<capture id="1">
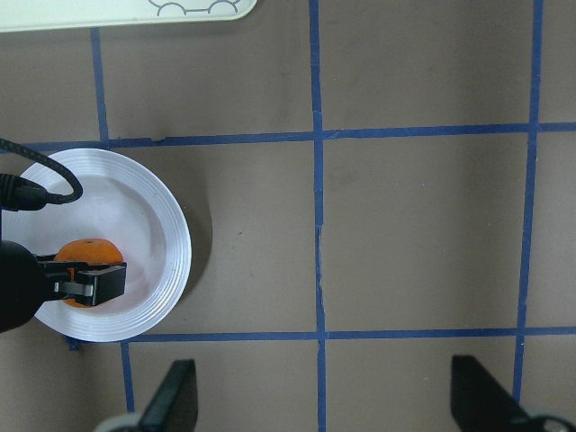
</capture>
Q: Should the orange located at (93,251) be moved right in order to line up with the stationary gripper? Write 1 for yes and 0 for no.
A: 1
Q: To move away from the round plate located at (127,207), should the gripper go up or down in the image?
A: down
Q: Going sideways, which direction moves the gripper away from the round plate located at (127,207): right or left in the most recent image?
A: right
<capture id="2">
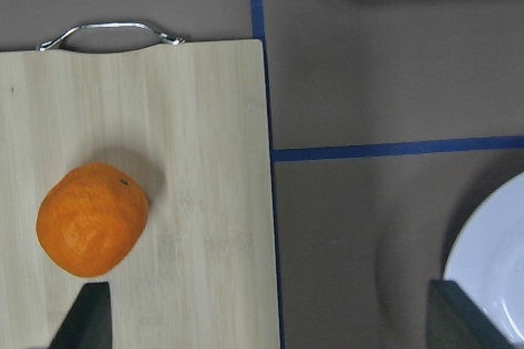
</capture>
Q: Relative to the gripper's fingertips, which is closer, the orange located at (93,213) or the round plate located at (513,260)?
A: the orange
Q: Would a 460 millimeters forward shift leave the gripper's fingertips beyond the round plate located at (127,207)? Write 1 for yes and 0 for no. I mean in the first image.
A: 1
